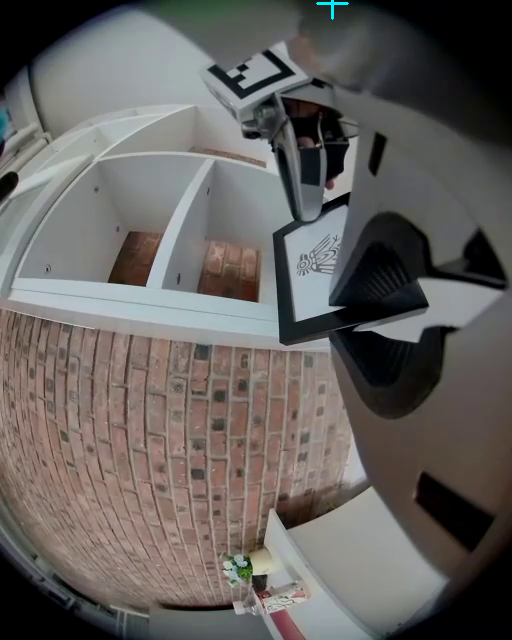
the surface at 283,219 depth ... 31.3 cm
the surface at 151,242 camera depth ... 43.1 cm
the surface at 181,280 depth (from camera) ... 19.2 cm
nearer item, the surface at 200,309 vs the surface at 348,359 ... The surface at 348,359
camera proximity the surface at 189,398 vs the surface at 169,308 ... The surface at 169,308
